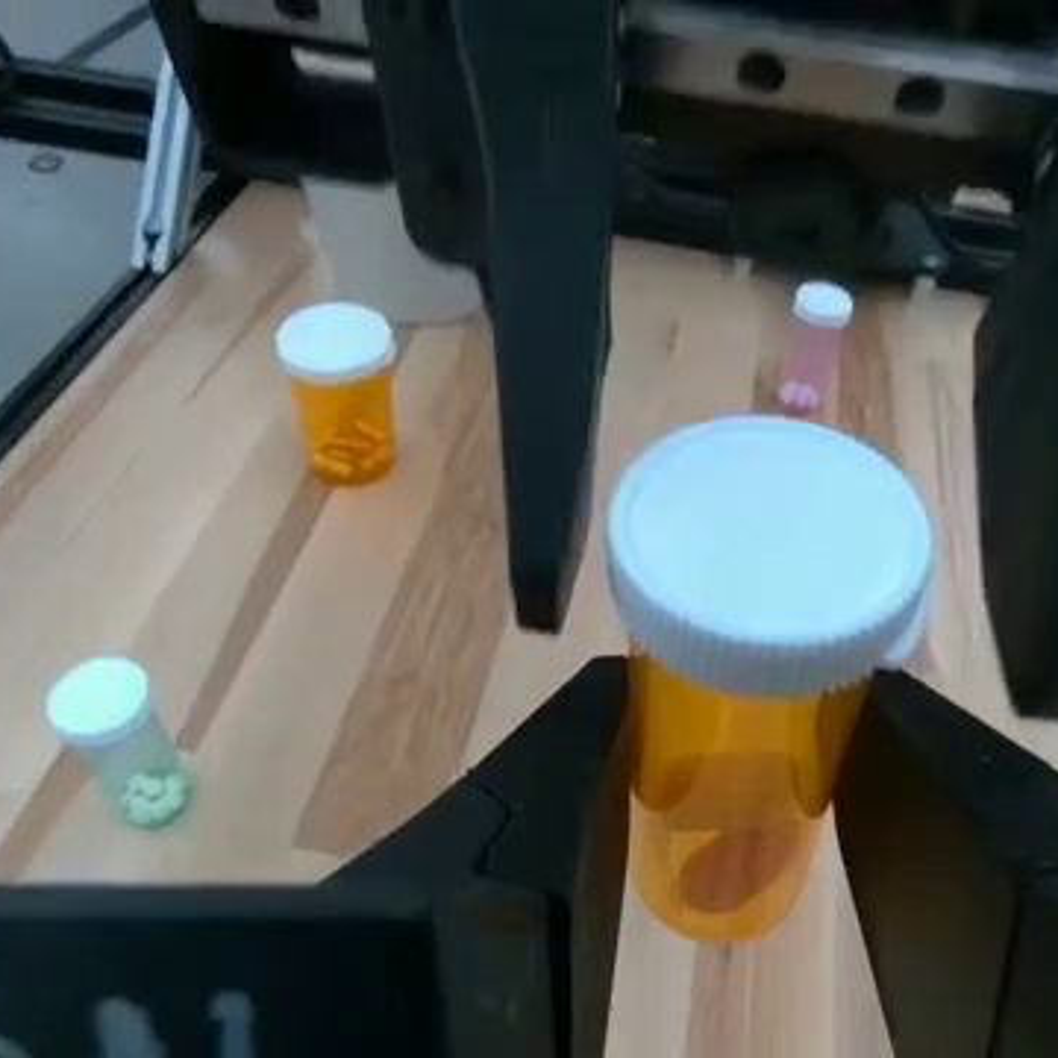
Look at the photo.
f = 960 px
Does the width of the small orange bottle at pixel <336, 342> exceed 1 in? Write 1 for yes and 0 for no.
1
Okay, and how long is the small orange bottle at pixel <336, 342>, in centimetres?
8 cm
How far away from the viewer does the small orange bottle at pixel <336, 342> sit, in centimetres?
38 cm
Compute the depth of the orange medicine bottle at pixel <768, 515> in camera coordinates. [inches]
3 in
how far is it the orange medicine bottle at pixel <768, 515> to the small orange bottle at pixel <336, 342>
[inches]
13 in
